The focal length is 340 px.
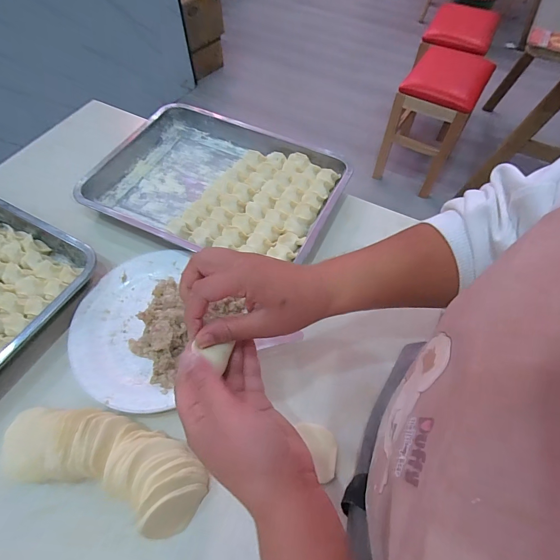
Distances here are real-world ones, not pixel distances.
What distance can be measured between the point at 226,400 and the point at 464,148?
6.788 ft

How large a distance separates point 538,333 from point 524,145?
4.392 feet

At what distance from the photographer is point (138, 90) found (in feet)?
5.647

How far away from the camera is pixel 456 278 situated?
291mm

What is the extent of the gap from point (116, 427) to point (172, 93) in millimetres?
2011

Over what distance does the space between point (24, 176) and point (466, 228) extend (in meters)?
0.702

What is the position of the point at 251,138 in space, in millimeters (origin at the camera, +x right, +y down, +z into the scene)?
(-53, -264, 627)

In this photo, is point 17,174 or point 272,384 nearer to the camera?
point 272,384

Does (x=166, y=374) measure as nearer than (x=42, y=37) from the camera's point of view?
Yes

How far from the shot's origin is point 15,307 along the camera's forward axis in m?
0.451

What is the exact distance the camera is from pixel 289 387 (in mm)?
419

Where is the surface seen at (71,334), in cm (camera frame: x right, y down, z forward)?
(-27.2, 7.1, 43.9)

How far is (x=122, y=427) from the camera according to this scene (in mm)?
371

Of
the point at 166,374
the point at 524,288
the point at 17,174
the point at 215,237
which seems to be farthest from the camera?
the point at 17,174

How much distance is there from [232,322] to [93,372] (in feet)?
0.839

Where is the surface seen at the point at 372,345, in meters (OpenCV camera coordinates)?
(0.124, 0.088, 0.452)

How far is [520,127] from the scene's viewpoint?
1.103m

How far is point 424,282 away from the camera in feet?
0.984

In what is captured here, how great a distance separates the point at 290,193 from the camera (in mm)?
564

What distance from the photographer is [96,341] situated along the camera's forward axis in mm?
437

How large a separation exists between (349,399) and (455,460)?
28.5 centimetres

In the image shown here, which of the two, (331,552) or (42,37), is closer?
(331,552)

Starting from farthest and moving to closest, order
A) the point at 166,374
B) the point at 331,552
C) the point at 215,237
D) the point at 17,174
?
the point at 17,174 → the point at 215,237 → the point at 166,374 → the point at 331,552
